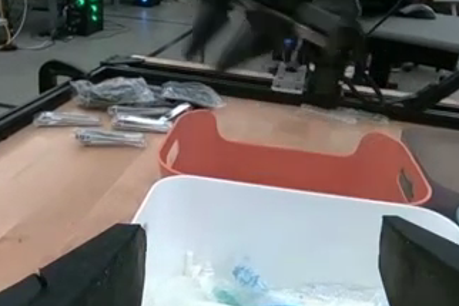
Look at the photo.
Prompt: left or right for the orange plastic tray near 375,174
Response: right

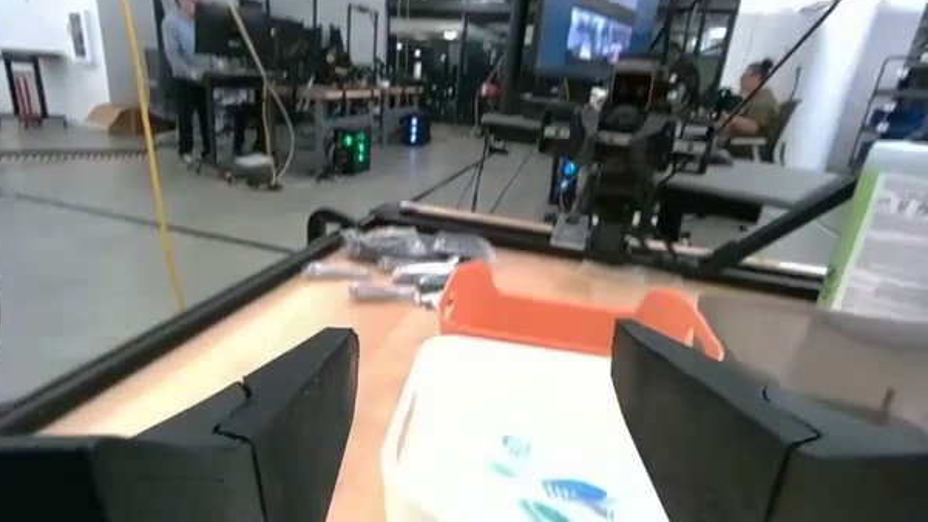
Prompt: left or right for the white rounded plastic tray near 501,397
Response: right

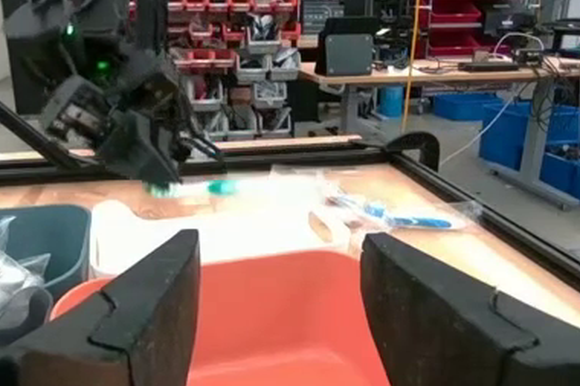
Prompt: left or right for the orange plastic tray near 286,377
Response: right

